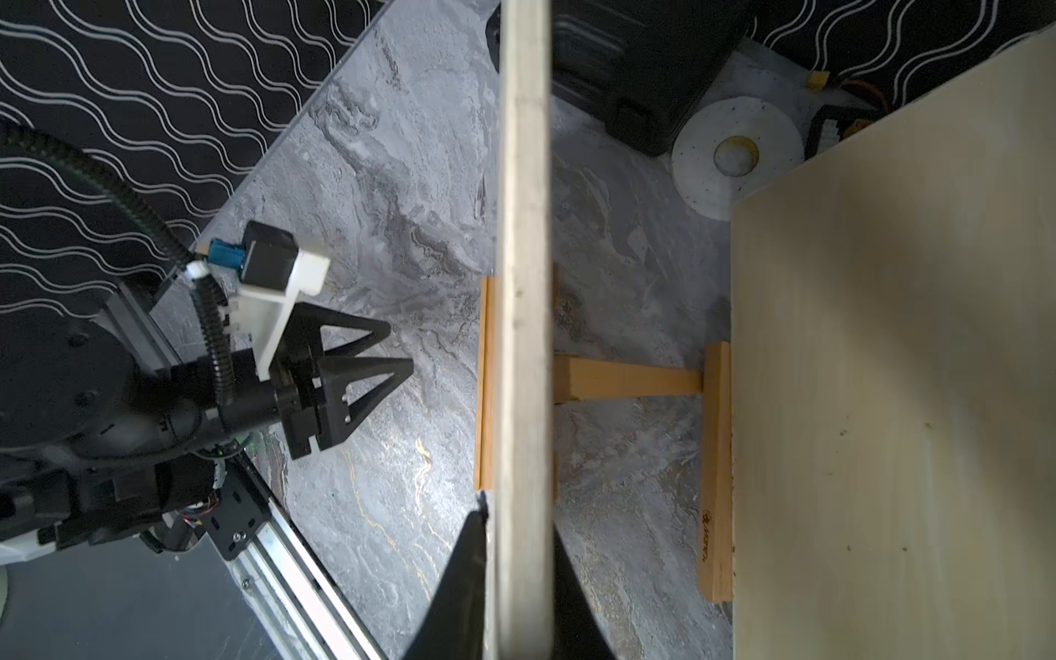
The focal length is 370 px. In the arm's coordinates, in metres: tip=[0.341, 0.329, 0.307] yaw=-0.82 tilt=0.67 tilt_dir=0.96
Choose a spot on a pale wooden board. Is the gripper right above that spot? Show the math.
Pale wooden board: pixel (892, 248)
Going straight down, the gripper lands at: (513, 533)
Gap right in the picture ~ 0.196 m
Gap up in the picture ~ 0.110 m
Picture right, in the arm's axes = (cos(yaw), sin(yaw)) = (cos(-0.82), sin(-0.82)) = (0.682, -0.731)
Picture up, in the arm's axes = (-sin(yaw), cos(yaw)) = (0.731, 0.682)
Move = gap right * picture right + gap up * picture up = 0.196 * (0.682, -0.731) + 0.110 * (0.731, 0.682) = (0.214, -0.068) m
New position = tip + move = (0.341, 0.329) + (0.214, -0.068) = (0.555, 0.261) m
Length of the move = sqrt(0.214**2 + (-0.068)**2) = 0.225 m
Lined up (within 0.02 m)? 0.225 >= 0.02, so no
